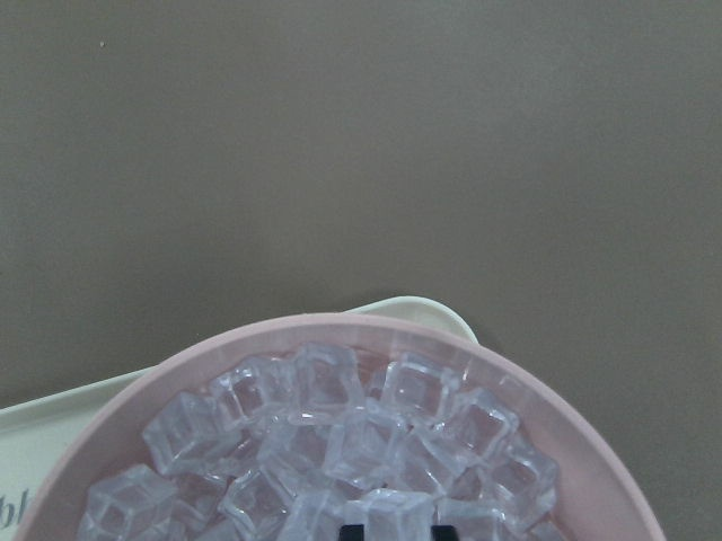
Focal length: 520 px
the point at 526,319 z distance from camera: 10 inches
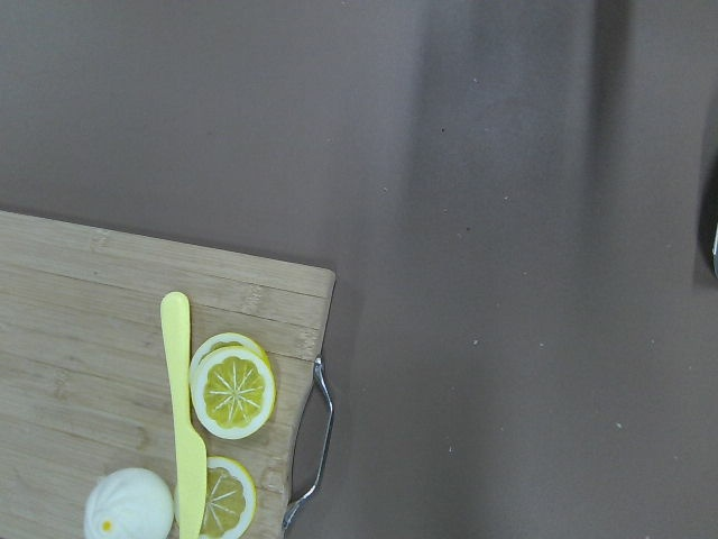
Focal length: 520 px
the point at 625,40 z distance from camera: 14 inches
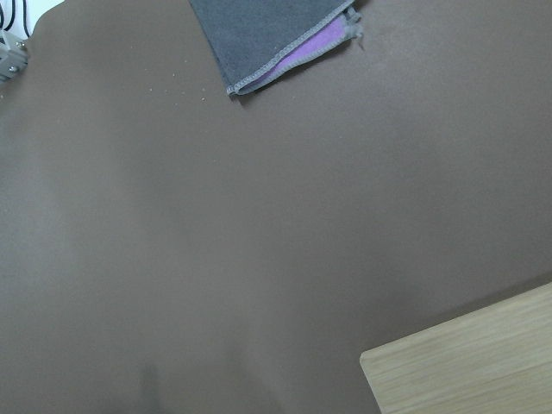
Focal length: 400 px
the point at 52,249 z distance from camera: 16 inches
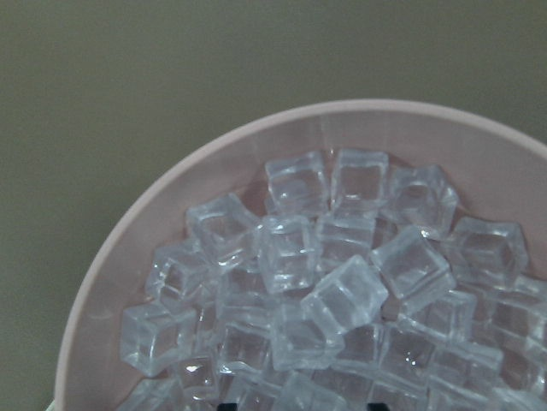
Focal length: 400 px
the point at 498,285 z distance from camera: 6 inches
